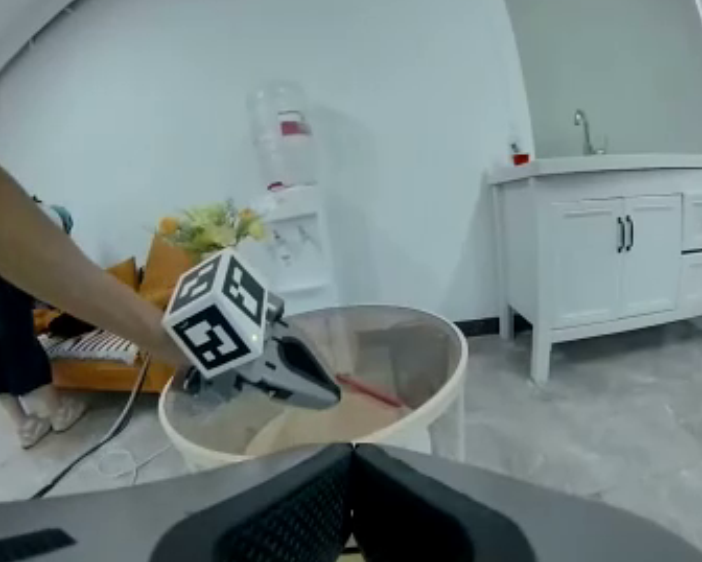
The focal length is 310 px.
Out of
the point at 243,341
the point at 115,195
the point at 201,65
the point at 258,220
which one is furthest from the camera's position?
the point at 115,195

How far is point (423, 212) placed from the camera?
57.28 inches

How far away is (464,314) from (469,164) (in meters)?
0.729

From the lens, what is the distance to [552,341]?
102.1cm

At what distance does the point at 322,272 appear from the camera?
1296mm

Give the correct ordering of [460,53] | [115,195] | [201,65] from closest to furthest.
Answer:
[460,53]
[201,65]
[115,195]

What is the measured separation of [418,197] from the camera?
1.444 metres

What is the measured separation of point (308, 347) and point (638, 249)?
4.005 feet

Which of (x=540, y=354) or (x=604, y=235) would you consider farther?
(x=540, y=354)

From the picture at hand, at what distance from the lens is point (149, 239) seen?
175.4 centimetres

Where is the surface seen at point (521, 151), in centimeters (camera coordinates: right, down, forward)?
(71.1, -54.8, 118.3)

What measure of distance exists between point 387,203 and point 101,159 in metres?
1.864

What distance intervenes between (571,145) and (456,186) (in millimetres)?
649

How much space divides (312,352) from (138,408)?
1.528m

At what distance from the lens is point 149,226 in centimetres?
173.3

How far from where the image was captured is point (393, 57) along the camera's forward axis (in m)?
1.311

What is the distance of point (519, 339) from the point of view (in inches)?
55.99

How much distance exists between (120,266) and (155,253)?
0.281m

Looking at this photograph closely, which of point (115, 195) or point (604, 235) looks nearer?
point (604, 235)

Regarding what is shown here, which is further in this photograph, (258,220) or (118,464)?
(118,464)

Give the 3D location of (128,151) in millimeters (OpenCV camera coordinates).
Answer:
(-1364, -800, 1646)

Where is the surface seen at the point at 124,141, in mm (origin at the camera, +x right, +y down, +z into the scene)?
(-1400, -871, 1636)

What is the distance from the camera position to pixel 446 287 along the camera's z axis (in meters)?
1.516
